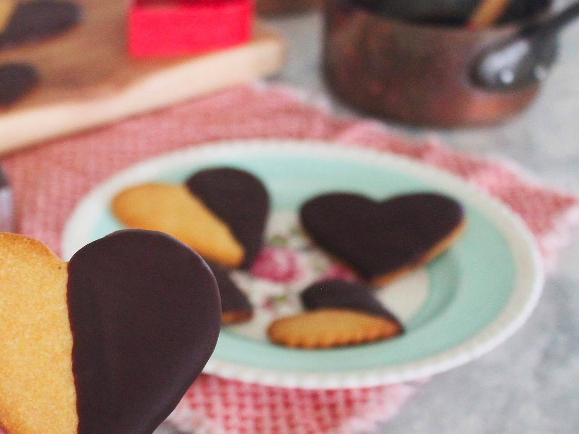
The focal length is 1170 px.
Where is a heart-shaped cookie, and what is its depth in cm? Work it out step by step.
Pixel: (382, 231)
Opposite edges: (303, 229), (461, 231)
Span in the image = √((461 − 303)² + (231 − 229)²) = 158 px
Physical span ≈ 7.0 cm
Depth = focal length × physical span / span in the image = 1170 × 7.0 / 158 = 51.8 cm
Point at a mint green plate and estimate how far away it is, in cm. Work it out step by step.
Pixel: (455, 279)
Opposite edges: (89, 193), (534, 306)
Span in the image = √((534 − 89)² + (306 − 193)²) = 459 px
Physical span ≈ 19.6 cm
Depth = focal length × physical span / span in the image = 1170 × 19.6 / 459 = 50.0 cm
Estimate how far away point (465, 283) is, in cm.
49.8
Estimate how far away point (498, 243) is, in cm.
51.4
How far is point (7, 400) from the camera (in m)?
0.389
